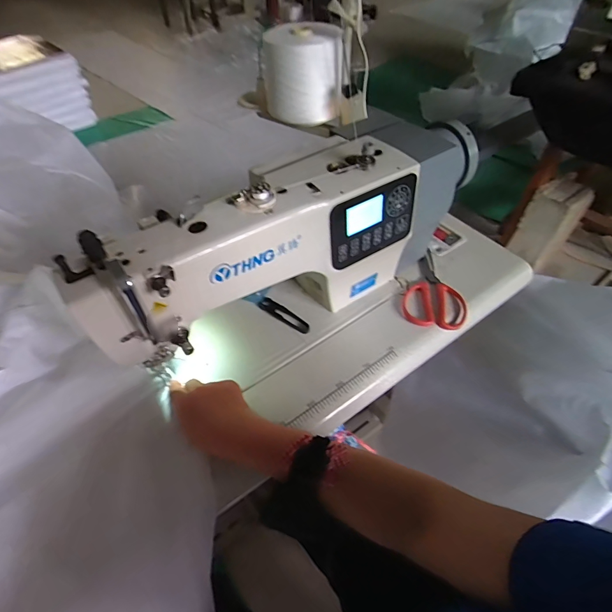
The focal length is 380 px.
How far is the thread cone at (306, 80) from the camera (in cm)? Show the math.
Edge pixels: (305, 21), (306, 126)
Actual span ≈ 22.6 cm
Apparent span = √((306 − 305)² + (126 − 21)²) = 105 px
Depth = focal length × actual span ÷ apparent span = 380 × 22.6 ÷ 105 = 81.8 cm
